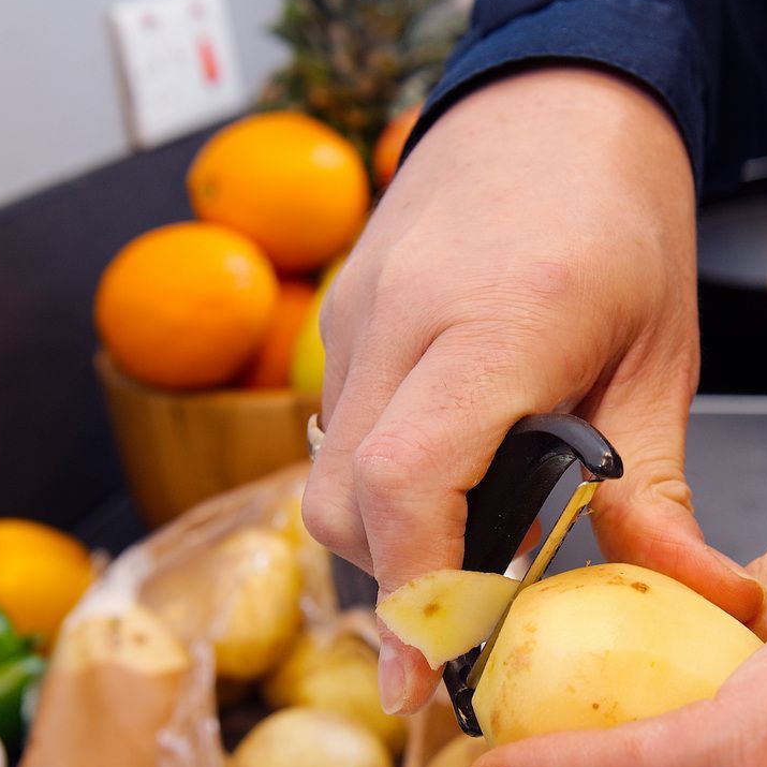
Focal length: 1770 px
Input: Determine whether the potato peeler is located at a distance greater than 70 cm from the camera. True or false?
Output: false
Input: Guess how far point [119, 16] is from the lens. Give it in centimetres. Reply in plain English.
Output: Depth: 93 cm.
Input: Is point [277, 223] in front of point [147, 204], as seen from the camera? True or false?
Output: true
